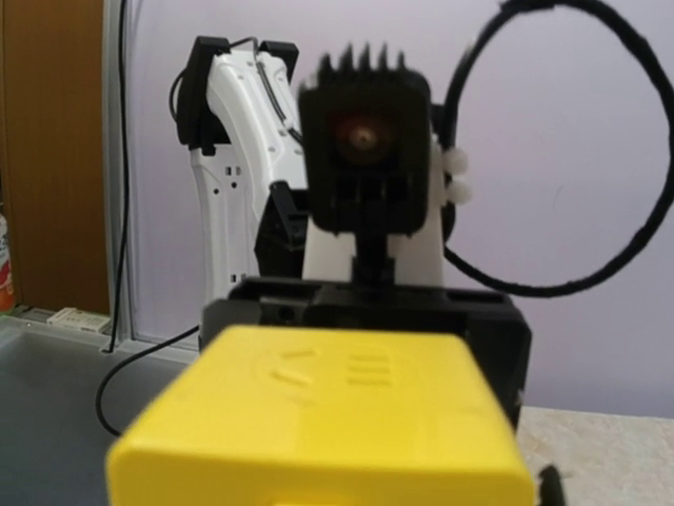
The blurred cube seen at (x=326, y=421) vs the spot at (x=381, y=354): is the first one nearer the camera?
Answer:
Yes
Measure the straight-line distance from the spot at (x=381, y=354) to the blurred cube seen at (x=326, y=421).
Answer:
About 2.9 centimeters, straight-line.
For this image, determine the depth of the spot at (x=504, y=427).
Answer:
Depth: 7.5 centimeters.
